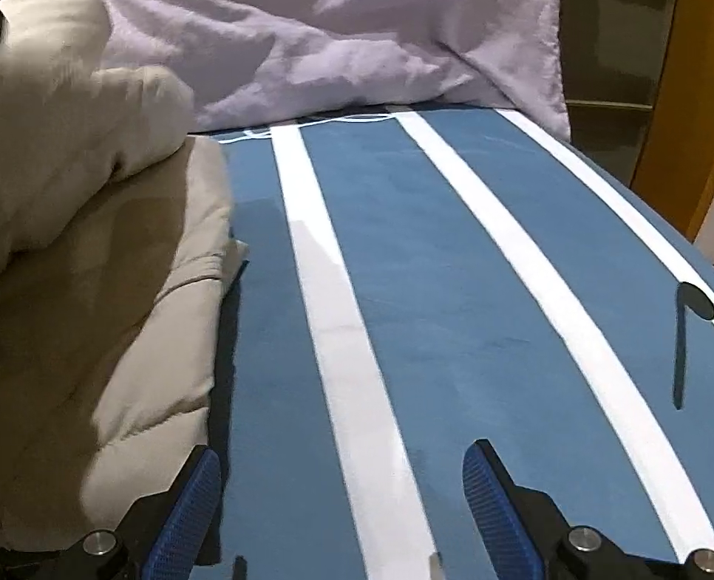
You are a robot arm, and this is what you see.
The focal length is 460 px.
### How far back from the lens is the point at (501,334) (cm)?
24.0 centimeters

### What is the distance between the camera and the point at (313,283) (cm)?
27.3 centimeters

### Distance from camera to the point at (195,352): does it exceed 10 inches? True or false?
false

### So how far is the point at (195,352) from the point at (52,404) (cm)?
6.3 centimeters

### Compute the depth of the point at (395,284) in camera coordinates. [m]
0.270 meters

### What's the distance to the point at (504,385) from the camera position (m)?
0.214 meters

